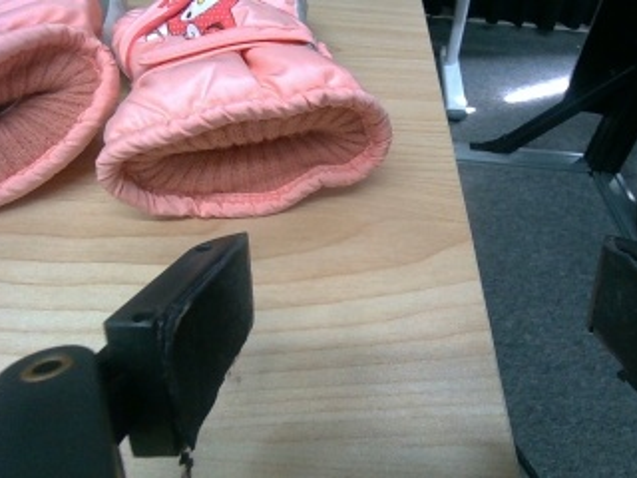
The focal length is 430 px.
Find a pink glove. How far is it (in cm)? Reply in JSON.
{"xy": [247, 124], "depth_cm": 14.2}
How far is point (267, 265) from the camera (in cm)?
15.1
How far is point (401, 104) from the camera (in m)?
0.236
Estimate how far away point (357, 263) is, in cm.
15.5
